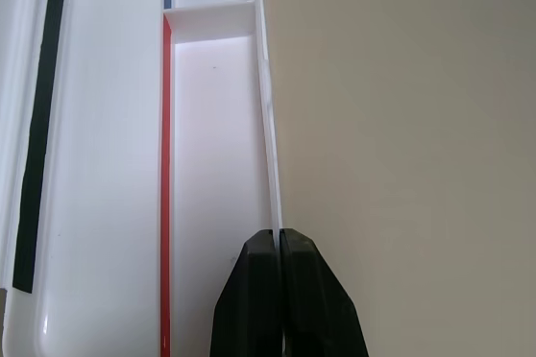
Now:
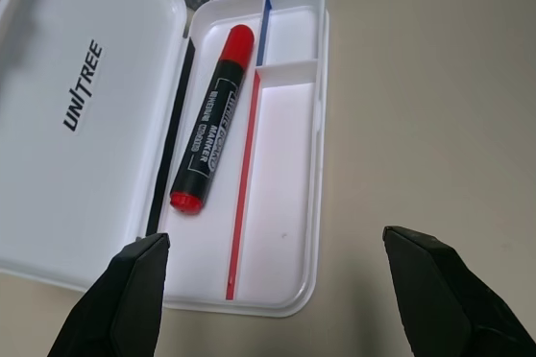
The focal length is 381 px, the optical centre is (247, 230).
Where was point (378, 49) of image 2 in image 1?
out of view
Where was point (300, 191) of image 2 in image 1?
[249, 195]
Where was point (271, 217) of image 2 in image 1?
[212, 238]
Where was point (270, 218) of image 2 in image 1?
[211, 239]
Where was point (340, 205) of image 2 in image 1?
[308, 211]
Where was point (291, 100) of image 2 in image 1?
[220, 60]
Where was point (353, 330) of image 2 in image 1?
out of view
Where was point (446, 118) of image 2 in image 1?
[432, 78]
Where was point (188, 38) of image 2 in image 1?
out of view
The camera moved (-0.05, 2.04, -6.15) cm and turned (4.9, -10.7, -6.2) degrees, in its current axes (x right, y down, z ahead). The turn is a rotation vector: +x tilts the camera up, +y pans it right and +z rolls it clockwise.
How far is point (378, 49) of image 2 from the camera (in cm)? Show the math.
In image 1: out of view, so can't triangulate
Depth by eye ~ 21.9 cm
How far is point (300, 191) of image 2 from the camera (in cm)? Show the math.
In image 1: (249, 195)
Lens distortion: small
Without the rotation = (249, 195) rotated by (-4.9, 10.7, 6.2) degrees = (323, 232)
Disparity in y = 232 - 191 = 41 px
Pixels from centre = 232 - 230 = 2 px
Depth = (focal length * move down - pixels from centre * move ahead) / disparity = (381 * 2.04 - 2 * (-6.15)) / 41 = (777.24 - (-12.3)) / 41 = 789.54 / 41 = 19.3 cm
